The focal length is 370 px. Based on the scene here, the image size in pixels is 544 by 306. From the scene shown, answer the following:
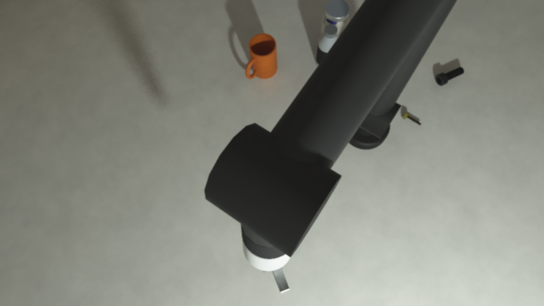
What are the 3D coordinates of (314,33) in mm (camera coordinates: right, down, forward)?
(117, -326, 1003)

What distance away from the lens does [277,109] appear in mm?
930

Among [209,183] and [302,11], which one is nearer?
[209,183]

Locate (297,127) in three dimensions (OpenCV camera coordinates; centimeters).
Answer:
(2.1, -2.2, 31.0)

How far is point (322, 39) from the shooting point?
34.19 inches

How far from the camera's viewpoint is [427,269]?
787 mm

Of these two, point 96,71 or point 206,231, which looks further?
point 96,71

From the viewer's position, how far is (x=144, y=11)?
105.2 centimetres

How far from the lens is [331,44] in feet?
2.842

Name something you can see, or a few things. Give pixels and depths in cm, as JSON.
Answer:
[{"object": "bolt", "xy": [448, 76], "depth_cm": 91.5}, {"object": "mug", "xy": [264, 62], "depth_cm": 89.2}]

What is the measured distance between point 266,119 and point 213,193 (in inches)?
24.57

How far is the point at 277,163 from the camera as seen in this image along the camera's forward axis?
29.8cm

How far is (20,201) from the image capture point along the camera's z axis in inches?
34.48

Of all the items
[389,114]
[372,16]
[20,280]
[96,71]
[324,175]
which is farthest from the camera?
[96,71]

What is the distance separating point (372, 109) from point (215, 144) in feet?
1.256

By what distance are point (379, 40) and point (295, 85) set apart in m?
0.637

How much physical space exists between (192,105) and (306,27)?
37.8 cm

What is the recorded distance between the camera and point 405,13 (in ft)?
1.067
